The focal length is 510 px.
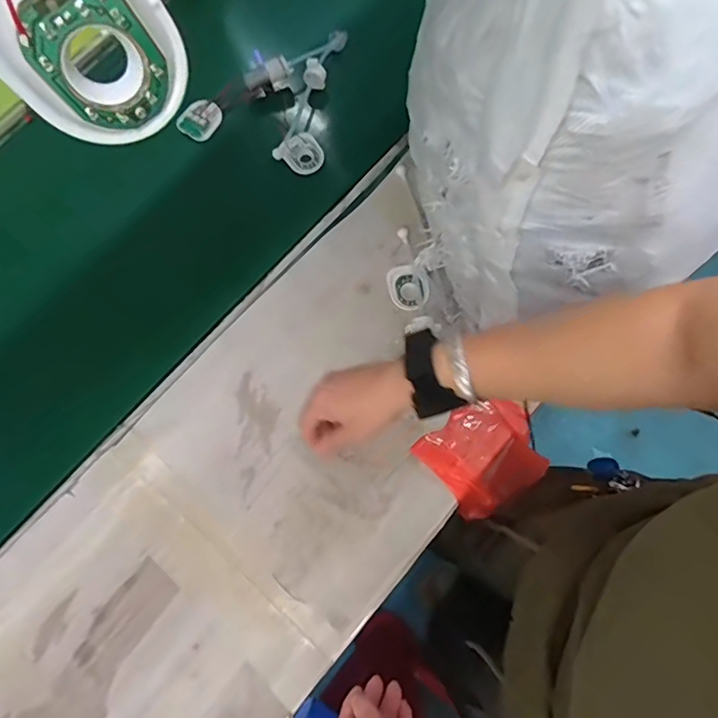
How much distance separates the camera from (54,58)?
5.56 inches

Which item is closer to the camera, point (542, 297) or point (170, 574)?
point (542, 297)

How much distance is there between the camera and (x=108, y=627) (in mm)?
538

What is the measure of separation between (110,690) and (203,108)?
0.701m

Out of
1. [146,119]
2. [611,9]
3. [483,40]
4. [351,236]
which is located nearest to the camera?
[146,119]

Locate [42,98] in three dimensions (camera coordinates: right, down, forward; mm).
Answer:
(-92, -76, 148)

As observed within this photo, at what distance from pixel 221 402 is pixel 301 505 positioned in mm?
148

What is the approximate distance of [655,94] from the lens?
0.975 ft

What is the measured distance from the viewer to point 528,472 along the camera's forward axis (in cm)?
70.5

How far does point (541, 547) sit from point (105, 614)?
0.451 m

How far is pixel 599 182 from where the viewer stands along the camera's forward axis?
33.9 centimetres

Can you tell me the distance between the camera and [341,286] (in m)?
0.631

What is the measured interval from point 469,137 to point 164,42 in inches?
9.98

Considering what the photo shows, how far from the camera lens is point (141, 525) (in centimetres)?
57.5

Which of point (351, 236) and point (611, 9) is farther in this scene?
point (351, 236)

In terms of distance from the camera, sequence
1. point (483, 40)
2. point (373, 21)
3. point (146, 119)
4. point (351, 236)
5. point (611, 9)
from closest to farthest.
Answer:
point (146, 119) → point (611, 9) → point (483, 40) → point (351, 236) → point (373, 21)

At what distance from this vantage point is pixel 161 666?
51.8 cm

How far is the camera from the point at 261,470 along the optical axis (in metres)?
0.580

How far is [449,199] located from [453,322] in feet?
0.685

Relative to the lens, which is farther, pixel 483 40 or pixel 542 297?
pixel 542 297

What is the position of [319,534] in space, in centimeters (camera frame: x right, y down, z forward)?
(-4.4, 19.4, 56.4)

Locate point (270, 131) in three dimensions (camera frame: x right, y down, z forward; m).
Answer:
(-0.129, -0.334, 0.747)

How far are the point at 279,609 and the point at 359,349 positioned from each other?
0.298m
